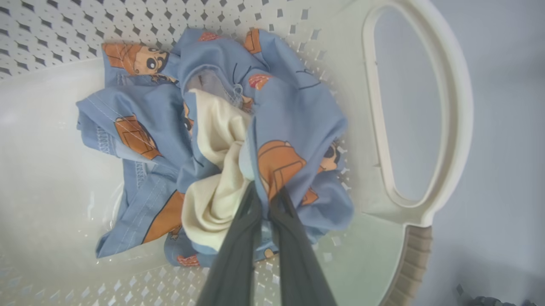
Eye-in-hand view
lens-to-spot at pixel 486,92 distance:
39 cm.
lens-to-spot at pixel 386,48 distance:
29 cm.
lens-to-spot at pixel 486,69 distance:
39 cm.
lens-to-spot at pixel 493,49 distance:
40 cm.
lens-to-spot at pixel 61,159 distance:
18 cm.
